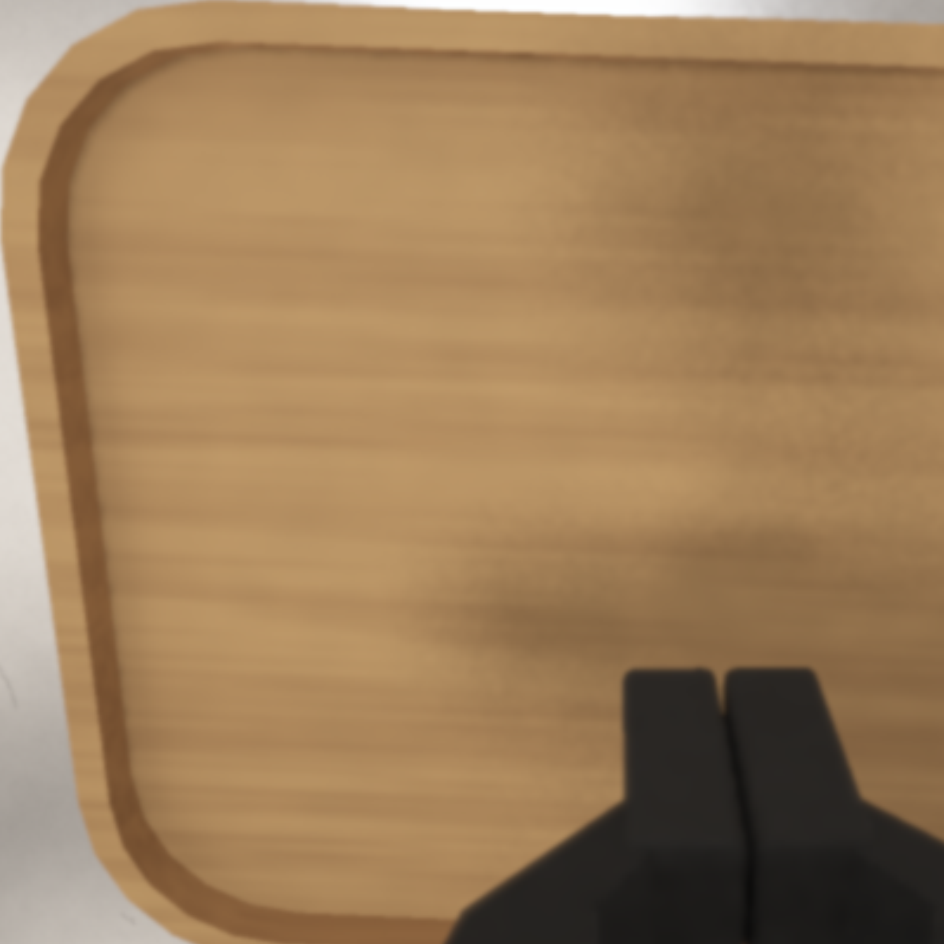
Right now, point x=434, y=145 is 4 in from the gripper tips.
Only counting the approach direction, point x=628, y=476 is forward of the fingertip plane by 2 in.
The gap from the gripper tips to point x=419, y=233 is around 3 in.
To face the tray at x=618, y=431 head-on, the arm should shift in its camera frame up.
